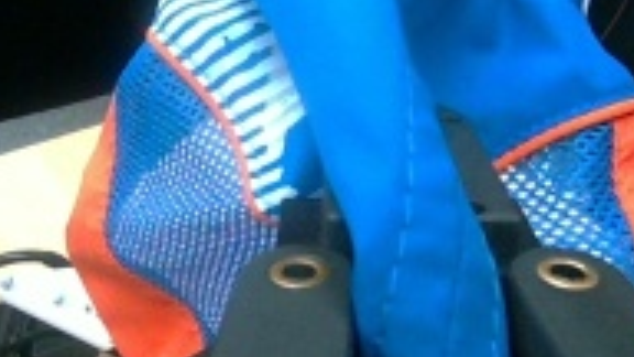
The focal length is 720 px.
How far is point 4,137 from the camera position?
1.545 metres

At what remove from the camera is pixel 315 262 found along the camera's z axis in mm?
77

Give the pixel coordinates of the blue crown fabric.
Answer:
(411,229)

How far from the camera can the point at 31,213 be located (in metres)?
0.620

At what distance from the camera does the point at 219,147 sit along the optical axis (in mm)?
118

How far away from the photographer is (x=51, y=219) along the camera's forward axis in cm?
61.3

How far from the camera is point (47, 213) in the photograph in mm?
621

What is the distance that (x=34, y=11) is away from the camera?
4.704 feet

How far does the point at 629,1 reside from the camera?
1.659 meters
